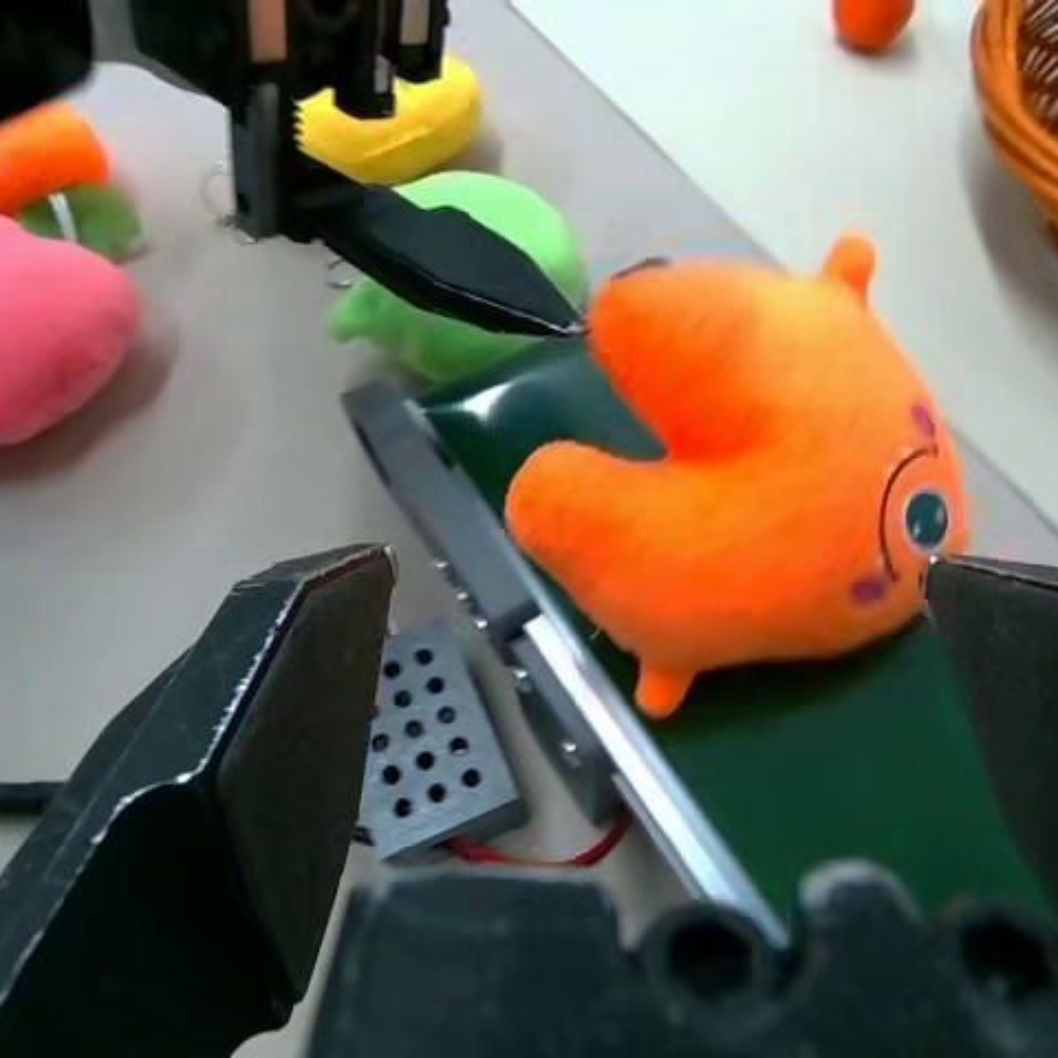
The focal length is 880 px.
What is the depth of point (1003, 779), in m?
0.09
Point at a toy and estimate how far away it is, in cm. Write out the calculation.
Pixel: (799, 505)
Opposite edges: (525, 549), (923, 386)
Span in the image = √((923 − 525)² + (549 − 386)²) = 430 px
Physical span ≈ 10.0 cm
Distance = focal length × physical span / span in the image = 880 × 10.0 / 430 = 20.5 cm
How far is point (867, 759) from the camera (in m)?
0.20
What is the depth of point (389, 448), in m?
0.25
